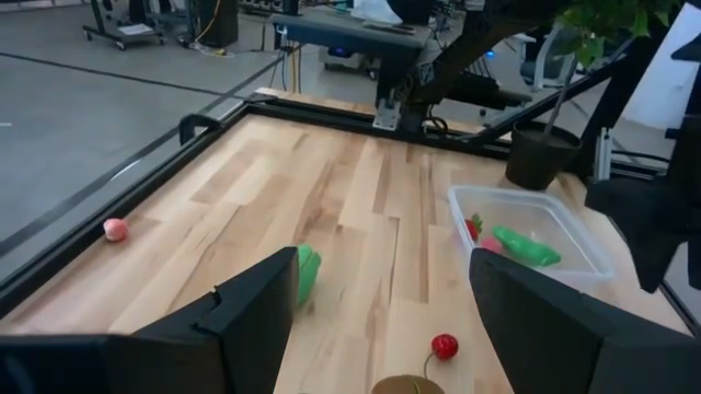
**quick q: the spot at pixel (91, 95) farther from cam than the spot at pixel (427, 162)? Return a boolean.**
True

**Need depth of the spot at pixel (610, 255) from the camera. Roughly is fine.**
53 centimeters

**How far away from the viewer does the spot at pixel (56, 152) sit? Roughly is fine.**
199 centimeters

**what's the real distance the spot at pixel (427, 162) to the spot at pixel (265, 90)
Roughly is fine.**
46 centimeters

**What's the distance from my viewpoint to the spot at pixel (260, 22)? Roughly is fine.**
459 centimeters

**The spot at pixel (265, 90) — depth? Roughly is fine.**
90 centimeters

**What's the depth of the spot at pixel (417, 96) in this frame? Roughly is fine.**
72 centimeters

